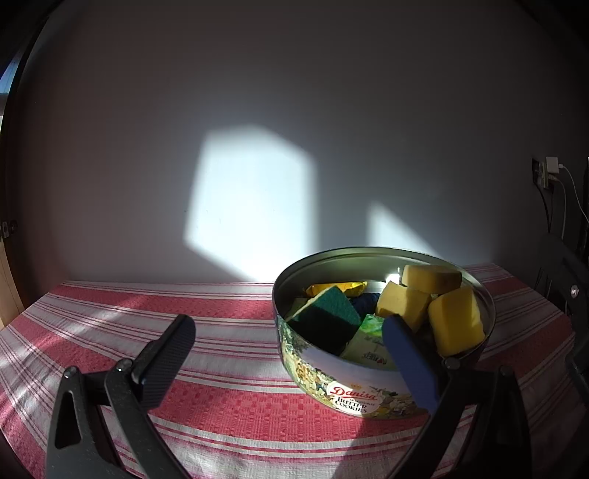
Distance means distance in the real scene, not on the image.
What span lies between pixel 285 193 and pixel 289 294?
0.571 feet

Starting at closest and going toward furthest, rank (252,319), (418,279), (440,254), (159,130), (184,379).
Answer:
(184,379)
(418,279)
(252,319)
(159,130)
(440,254)

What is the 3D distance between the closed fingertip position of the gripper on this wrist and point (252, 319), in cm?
17.7

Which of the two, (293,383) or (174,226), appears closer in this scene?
(293,383)

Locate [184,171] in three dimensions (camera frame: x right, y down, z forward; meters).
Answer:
(-0.184, -0.144, 0.350)

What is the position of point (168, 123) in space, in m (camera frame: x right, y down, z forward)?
(-0.220, -0.236, 0.319)

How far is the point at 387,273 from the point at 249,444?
0.315 metres

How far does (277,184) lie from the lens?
0.359 metres

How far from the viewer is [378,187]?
0.359 meters

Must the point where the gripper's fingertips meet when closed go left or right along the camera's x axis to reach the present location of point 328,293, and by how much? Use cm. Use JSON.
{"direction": "right", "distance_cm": 4.0}

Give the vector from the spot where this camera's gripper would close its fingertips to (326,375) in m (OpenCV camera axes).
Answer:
(0.028, 0.055, 0.016)

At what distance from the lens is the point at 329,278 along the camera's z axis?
34.2 cm

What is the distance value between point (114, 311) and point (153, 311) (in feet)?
0.281

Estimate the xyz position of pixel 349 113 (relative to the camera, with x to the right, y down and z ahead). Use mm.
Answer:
(104, -235, 318)

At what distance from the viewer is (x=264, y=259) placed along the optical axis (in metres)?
0.400

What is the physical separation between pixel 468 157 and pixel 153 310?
0.664m

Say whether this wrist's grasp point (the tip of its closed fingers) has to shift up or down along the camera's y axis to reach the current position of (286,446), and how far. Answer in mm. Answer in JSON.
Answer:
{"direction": "down", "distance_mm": 111}

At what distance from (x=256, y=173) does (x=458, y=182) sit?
40.1 centimetres

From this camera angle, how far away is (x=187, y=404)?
0.157m

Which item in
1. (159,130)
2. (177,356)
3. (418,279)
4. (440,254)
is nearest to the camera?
(177,356)

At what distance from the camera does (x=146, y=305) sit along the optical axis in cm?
32.1

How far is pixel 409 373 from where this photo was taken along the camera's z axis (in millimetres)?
76

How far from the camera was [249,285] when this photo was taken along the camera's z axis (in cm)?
38.8

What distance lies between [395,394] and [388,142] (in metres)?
0.373

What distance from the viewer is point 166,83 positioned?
29.0cm

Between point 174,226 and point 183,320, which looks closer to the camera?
point 183,320
